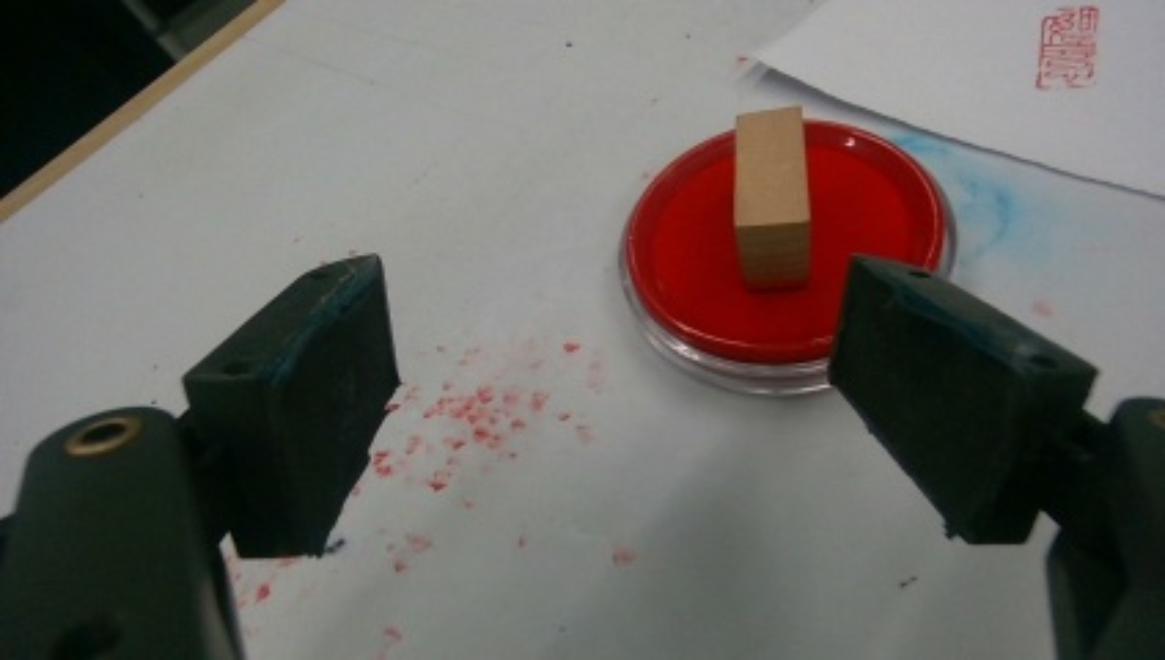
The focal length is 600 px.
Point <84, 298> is 0.0 cm above the work surface.
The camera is 13.3 cm above the work surface.
